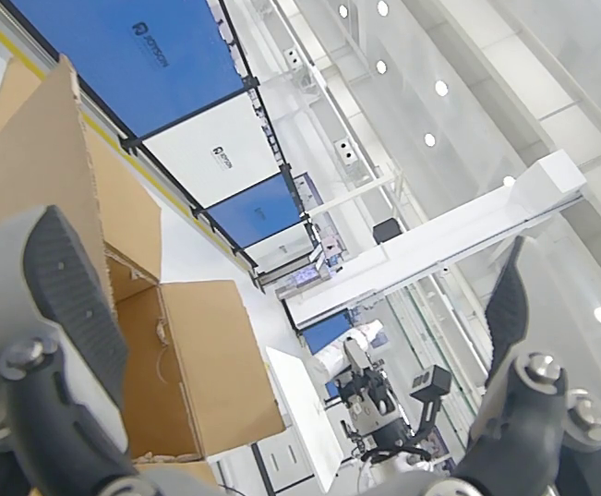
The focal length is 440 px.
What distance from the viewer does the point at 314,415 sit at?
2.271m

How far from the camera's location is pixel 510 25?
4.614 metres

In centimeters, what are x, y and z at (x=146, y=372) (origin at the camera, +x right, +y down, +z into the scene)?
(-19.1, 15.5, 55.1)

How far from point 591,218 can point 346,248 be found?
3.087m

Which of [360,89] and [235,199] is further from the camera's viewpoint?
[360,89]

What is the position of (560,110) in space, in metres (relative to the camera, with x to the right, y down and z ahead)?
(2.616, -1.380, 4.341)

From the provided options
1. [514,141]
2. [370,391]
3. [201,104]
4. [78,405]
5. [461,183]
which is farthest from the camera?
[461,183]

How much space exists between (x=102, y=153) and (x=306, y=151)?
6363 mm

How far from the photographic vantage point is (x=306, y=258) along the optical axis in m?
6.206

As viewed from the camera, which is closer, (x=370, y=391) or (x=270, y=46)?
(x=370, y=391)

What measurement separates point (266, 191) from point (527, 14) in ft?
10.908

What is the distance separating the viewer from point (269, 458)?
122.75 inches

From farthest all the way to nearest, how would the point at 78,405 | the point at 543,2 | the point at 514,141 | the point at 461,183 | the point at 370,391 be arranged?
the point at 461,183 > the point at 514,141 > the point at 543,2 > the point at 370,391 > the point at 78,405

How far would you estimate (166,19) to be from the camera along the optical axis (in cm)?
258.8

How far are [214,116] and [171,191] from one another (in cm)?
103.5

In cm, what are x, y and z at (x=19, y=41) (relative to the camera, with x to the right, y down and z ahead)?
(-159.2, -116.8, 233.3)

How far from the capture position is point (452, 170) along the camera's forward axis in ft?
20.799

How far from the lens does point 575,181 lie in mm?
4043

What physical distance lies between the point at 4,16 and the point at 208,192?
2517mm

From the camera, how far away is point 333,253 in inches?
245.15

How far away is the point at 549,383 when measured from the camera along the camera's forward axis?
0.268ft

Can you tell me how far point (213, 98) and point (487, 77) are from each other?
3.352 m

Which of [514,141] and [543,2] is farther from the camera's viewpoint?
[514,141]
